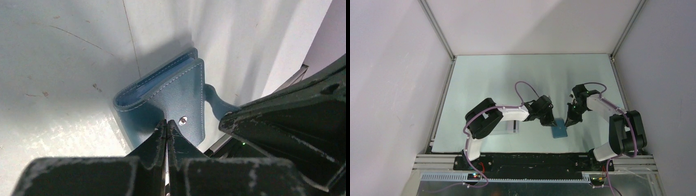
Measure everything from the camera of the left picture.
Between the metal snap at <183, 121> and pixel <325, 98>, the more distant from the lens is the metal snap at <183, 121>.
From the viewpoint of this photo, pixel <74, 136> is 12 centimeters away.
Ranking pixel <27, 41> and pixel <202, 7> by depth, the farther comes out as pixel <202, 7>.
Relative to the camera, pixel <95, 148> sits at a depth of 13 centimeters.
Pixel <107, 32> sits 10 centimeters from the camera.
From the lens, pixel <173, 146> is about 9 centimeters away.
